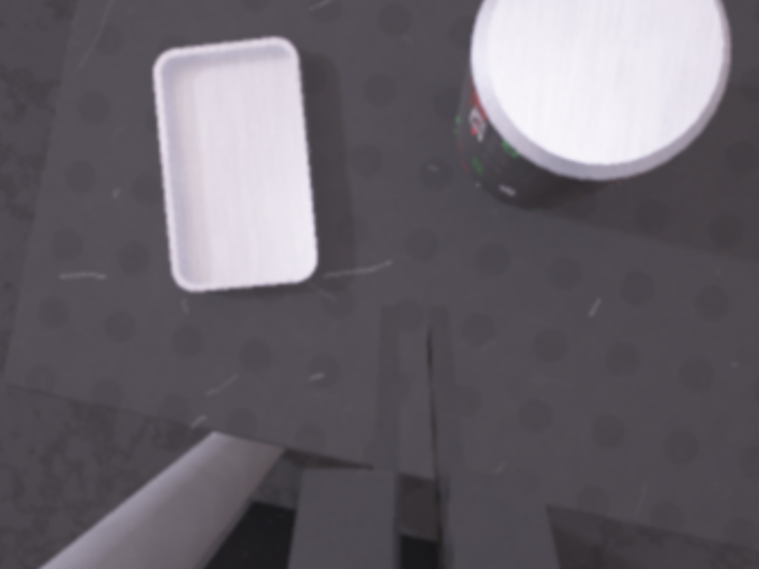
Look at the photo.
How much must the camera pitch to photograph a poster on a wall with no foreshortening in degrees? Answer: 85°
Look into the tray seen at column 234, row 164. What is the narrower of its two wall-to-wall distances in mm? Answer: 62 mm
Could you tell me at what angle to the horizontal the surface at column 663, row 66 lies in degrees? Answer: 0°
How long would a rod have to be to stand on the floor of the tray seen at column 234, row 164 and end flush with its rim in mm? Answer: 9 mm
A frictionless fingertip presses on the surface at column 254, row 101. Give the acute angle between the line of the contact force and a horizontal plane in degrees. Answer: 90°
